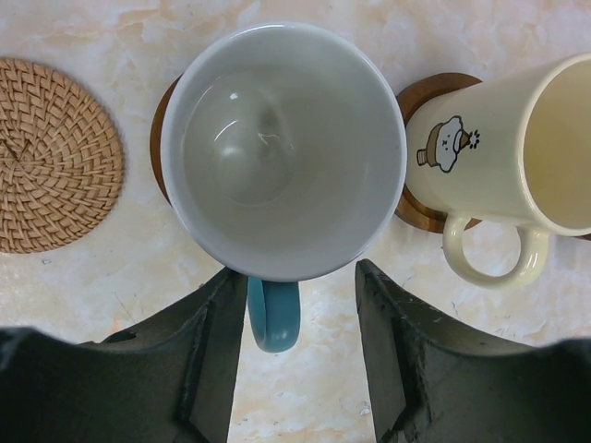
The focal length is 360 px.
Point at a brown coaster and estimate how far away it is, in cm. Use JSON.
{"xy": [413, 212], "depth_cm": 24.5}
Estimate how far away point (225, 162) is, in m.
0.191
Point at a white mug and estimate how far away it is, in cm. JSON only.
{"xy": [500, 148], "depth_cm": 15.7}
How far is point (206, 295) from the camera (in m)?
0.103
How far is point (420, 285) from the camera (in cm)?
26.7
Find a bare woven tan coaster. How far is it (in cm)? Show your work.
Location: (60, 145)
Edges: (61, 74), (61, 245)
Size in pixels = 245 - 74 = 171 px
Actual size: about 9.1 cm
Distance from the camera = focal length * actual size / size in pixels = 360 * 9.1 / 171 = 19.2 cm
